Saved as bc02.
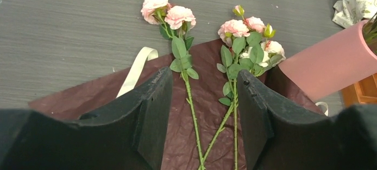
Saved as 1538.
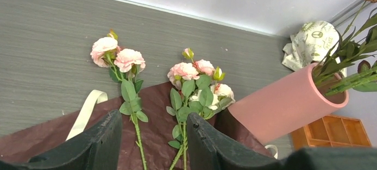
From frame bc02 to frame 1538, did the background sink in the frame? Yes.
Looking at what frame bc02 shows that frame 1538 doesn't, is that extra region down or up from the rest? Down.
